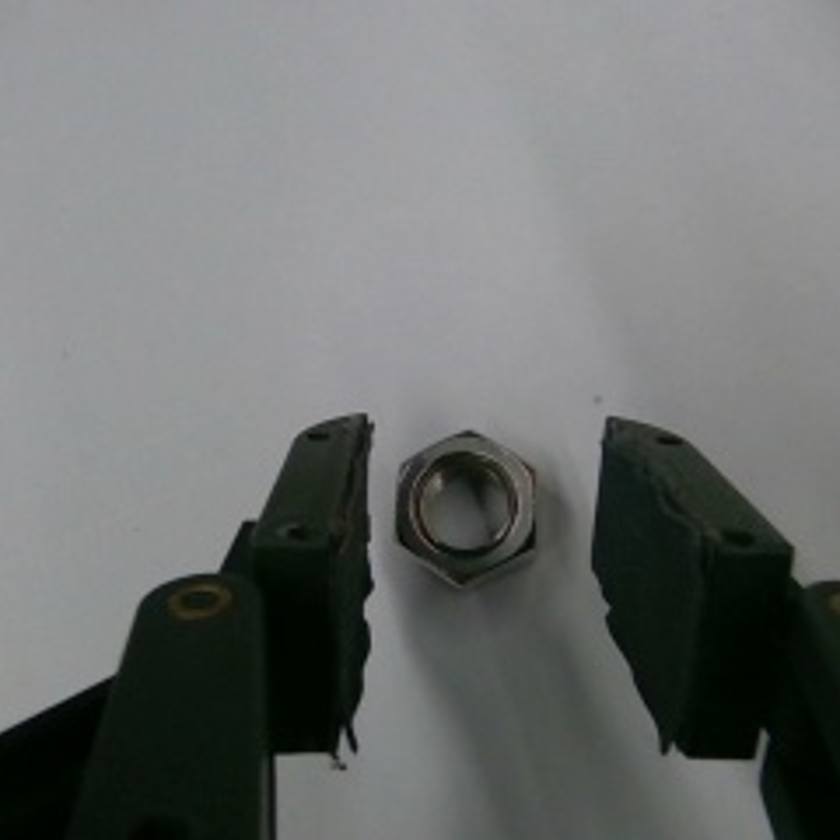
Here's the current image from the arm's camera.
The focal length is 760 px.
### How wide should I open the fingers to get around the small steel nut (meters)? No need to be exact.
roughly 0.02 metres

